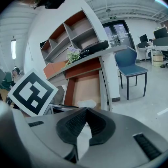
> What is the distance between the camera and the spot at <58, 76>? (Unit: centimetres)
30.2
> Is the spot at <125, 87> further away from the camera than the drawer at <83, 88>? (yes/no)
yes
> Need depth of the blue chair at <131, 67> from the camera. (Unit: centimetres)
61.4
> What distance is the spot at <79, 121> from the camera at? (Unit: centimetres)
7.5
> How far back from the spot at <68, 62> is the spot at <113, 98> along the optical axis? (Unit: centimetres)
41.1
